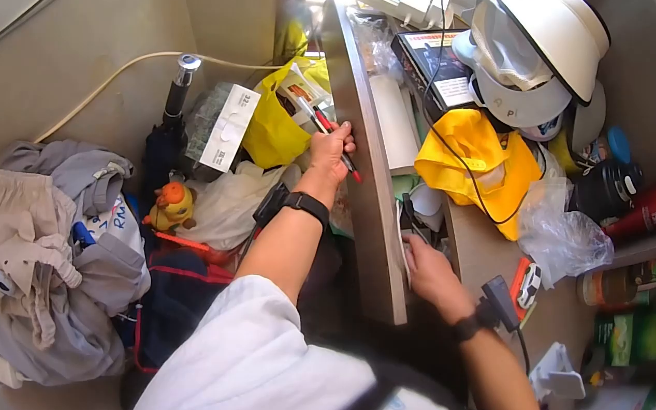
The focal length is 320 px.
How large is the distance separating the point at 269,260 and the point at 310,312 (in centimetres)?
72.4

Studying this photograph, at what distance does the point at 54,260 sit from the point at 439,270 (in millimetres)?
487

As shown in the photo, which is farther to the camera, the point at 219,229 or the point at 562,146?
the point at 219,229

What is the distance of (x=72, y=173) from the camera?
1.231 feet

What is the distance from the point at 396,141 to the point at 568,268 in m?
0.343

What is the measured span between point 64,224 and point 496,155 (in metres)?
0.651

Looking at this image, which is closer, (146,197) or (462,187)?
(462,187)

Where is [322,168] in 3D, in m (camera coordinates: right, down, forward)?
(-0.008, -0.052, 0.447)

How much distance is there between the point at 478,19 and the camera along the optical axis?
410mm

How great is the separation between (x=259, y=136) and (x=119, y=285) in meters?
0.472

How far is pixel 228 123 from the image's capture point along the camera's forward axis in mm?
584

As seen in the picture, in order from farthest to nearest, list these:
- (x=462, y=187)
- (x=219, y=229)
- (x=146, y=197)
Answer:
(x=219, y=229)
(x=146, y=197)
(x=462, y=187)

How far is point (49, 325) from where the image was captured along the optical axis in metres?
0.280

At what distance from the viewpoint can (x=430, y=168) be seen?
1.428ft

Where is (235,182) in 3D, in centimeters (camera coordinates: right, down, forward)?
(-23.4, -5.5, 78.8)

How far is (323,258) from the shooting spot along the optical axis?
0.965m

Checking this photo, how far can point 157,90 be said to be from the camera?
56.9 cm

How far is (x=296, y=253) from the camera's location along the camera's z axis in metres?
0.371

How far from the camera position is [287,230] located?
381 mm

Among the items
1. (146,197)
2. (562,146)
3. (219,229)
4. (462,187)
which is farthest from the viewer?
(219,229)

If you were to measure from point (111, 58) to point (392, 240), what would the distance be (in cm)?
53.6

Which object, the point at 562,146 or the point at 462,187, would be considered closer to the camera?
the point at 462,187

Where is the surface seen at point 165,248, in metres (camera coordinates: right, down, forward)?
(-0.418, 0.121, 0.749)
